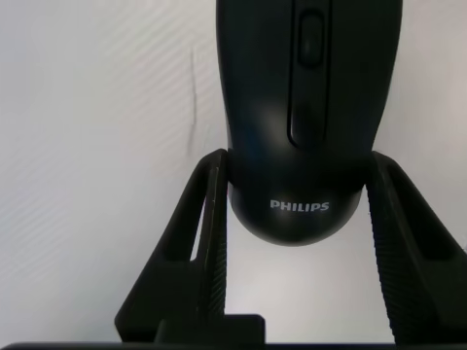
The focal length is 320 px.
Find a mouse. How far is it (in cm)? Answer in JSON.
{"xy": [306, 50], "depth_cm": 8.8}
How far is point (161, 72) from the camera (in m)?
0.175
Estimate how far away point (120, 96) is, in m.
0.180
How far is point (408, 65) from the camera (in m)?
0.177
